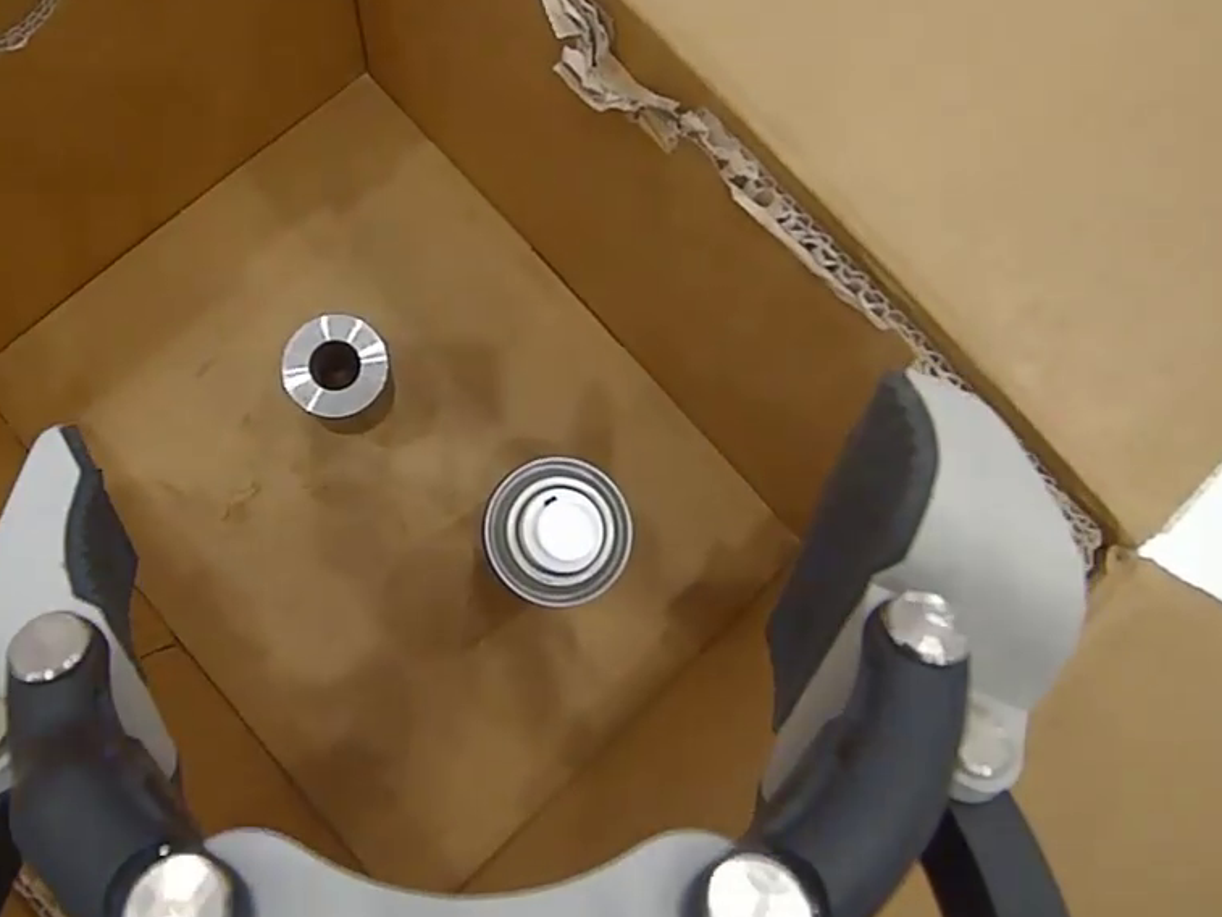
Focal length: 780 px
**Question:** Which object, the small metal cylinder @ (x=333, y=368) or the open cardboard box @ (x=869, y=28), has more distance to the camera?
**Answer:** It's the small metal cylinder.

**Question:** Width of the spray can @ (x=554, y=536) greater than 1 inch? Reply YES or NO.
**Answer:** YES

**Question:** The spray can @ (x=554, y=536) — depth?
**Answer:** 22.1 centimeters from the camera.

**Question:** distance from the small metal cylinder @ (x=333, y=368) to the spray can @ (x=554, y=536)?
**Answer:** Around 11.8 centimeters, point to point.

